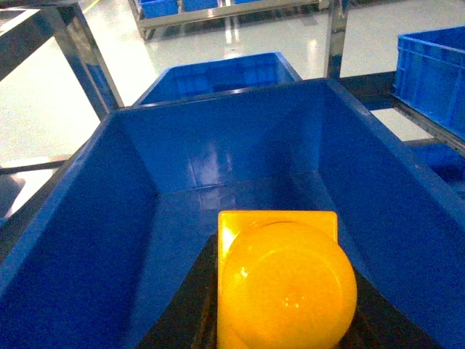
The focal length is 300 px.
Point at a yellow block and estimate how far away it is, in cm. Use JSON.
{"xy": [283, 283], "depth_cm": 6.2}
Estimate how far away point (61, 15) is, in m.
0.678
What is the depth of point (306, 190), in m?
0.499
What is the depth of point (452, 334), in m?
0.221
